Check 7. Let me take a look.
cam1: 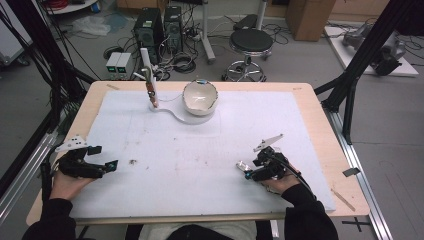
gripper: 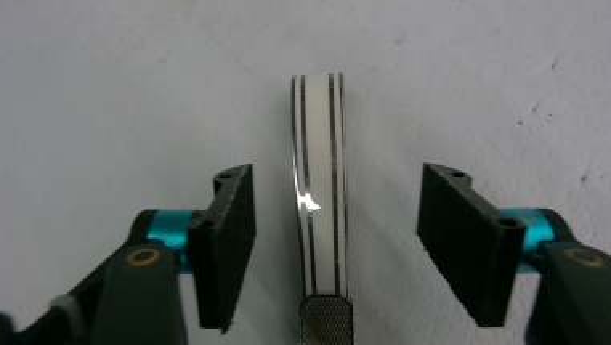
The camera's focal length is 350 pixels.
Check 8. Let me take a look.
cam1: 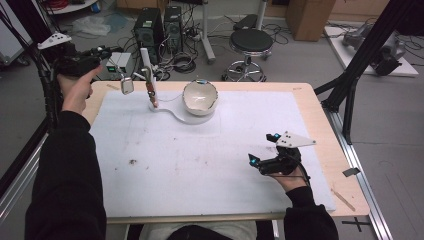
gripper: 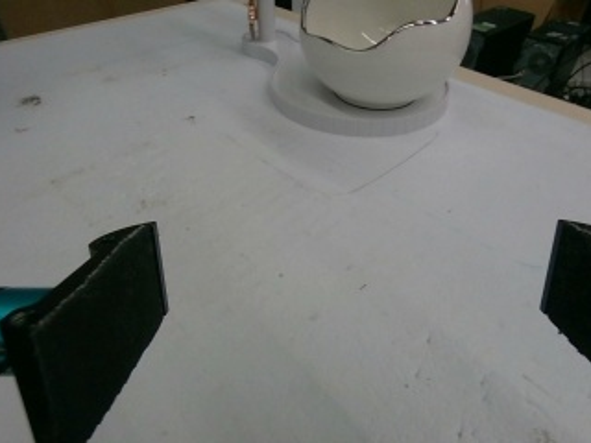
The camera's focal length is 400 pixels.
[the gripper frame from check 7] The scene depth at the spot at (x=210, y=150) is 13.1 centimeters.
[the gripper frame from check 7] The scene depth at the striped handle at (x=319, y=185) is 11.0 centimeters.
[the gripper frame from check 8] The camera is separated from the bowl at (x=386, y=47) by 26.9 centimeters.
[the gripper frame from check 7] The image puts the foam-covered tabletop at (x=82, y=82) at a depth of 14.3 centimeters.
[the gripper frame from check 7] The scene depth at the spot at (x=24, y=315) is 12.0 centimeters.
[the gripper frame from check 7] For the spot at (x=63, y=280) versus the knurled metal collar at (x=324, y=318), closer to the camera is the knurled metal collar at (x=324, y=318).
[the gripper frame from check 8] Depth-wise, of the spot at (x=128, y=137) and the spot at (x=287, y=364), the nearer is the spot at (x=287, y=364).
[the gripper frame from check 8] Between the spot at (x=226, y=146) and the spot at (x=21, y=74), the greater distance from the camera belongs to the spot at (x=21, y=74).
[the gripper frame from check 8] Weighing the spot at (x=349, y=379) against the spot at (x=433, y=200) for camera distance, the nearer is the spot at (x=349, y=379).
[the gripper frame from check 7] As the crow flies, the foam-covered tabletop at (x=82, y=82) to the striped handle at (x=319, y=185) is 11.0 centimeters.
